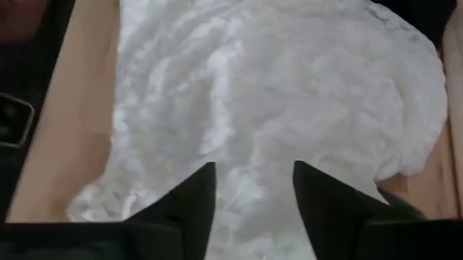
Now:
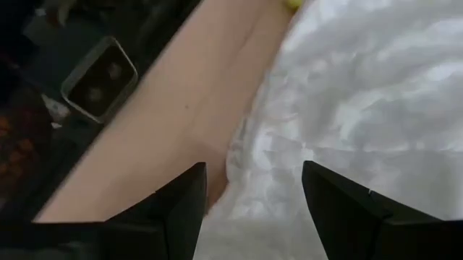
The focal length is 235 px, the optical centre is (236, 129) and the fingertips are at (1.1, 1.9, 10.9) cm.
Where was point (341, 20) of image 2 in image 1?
[148, 19]
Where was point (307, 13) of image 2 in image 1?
[124, 15]
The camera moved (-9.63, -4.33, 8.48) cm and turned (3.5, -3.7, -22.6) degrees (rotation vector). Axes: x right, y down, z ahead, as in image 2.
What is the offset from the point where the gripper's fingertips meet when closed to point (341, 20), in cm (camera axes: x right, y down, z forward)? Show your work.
Same point in image 1: (148, 19)
Lens distortion: small
Without the rotation = (148, 19) rotated by (-3.5, 3.7, 22.6) degrees = (211, 16)
Parallax in x = 211 - 341 = -130 px
Pixels from centre = 211 - 236 = -25 px
Depth = (focal length * move right - pixels from centre * move ahead) / parallax = (235 * (-9.63) - (-25) * 8.48) / (-130) = (-2263.05 - (-212)) / (-130) = -2051.05 / (-130) = 15.8 cm
Right of the camera: about 7.2 cm
Down from the camera: about -7.5 cm
From the fingertips = (right, down, depth) - fingertips = (7.2, -7.5, 15.8) - (1.1, 1.9, 10.9) = (6.1, -9.4, 4.9) cm
Between the fingers? no
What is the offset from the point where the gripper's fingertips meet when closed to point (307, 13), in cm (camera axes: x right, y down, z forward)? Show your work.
Same point in image 1: (124, 15)
Lens distortion: small
Without the rotation = (124, 15) rotated by (-3.5, 3.7, 22.6) degrees = (191, 5)
Parallax in x = 191 - 307 = -116 px
Pixels from centre = 191 - 236 = -45 px
Depth = (focal length * move right - pixels from centre * move ahead) / parallax = (235 * (-9.63) - (-45) * 8.48) / (-116) = (-2263.05 - (-381.6)) / (-116) = -1881.45 / (-116) = 16.2 cm
Right of the camera = (x - centre x) * depth / focal length = (307 - 236) * 16.2 / 235 = 4.9 cm
Down from the camera = (y - centre y) * depth / focal length = (13 - 129) * 16.2 / 235 = -8.0 cm
From the fingertips = (right, down, depth) - fingertips = (4.9, -8.0, 16.2) - (1.1, 1.9, 10.9) = (3.8, -9.9, 5.3) cm
Between the fingers? no
